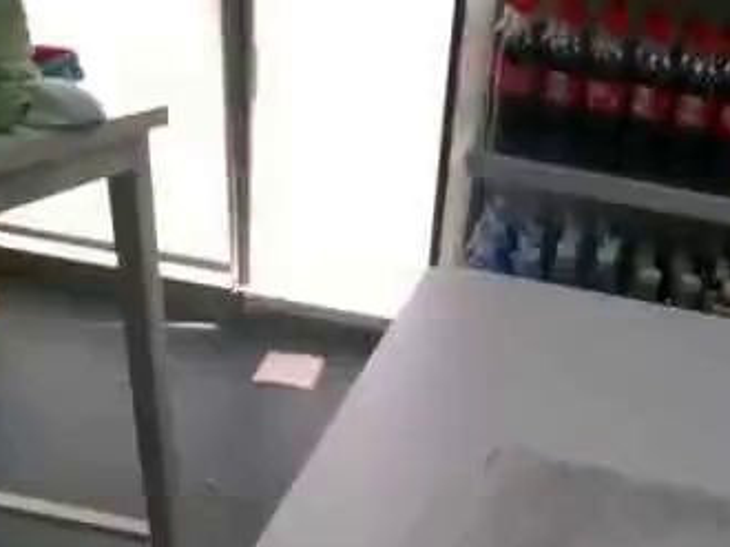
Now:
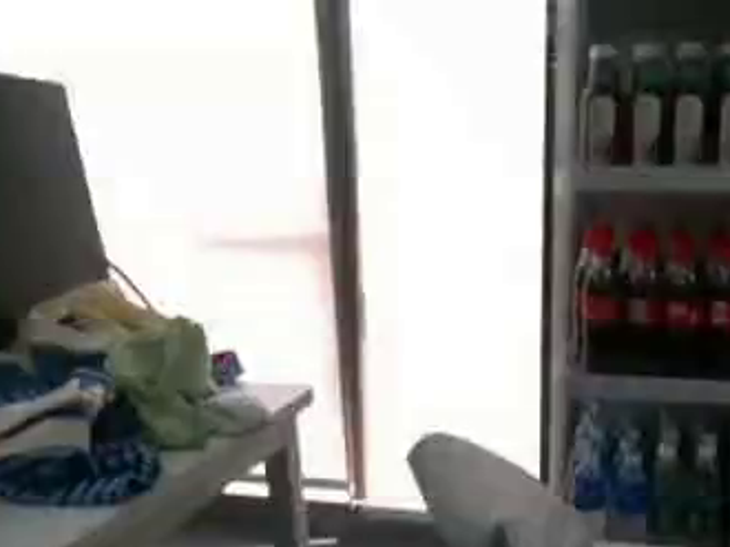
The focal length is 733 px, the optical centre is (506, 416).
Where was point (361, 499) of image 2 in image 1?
[244, 284]
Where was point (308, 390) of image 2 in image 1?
[162, 107]
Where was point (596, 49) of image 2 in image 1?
out of view
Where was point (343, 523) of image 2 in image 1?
[225, 309]
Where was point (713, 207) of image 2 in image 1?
out of view
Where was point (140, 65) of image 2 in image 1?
out of view
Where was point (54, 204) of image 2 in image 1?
out of view
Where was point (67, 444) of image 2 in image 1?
out of view
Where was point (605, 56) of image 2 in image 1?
out of view
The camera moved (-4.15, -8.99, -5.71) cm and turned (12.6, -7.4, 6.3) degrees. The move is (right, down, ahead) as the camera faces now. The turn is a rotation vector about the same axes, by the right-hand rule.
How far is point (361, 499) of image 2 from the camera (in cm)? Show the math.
In image 1: (244, 284)
Lens distortion: small
With the camera's turn undone = (244, 284) rotated by (-12.6, 7.4, -6.3) degrees = (345, 471)
Shift in y = 471 − 499 = -28 px
Pixels from centre = 471 − 416 = 55 px
Depth = (focal length × move down − pixels from centre × move ahead) ÷ shift = (733 × (-8.99) − 55 × (-5.71)) ÷ (-28) = (-6589.67 − (-314.05)) ÷ (-28) = -6275.62 ÷ (-28) = 224.1 cm
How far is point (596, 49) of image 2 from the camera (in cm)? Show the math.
In image 1: out of view, so can't triangulate
Depth ≈ 122.1 cm
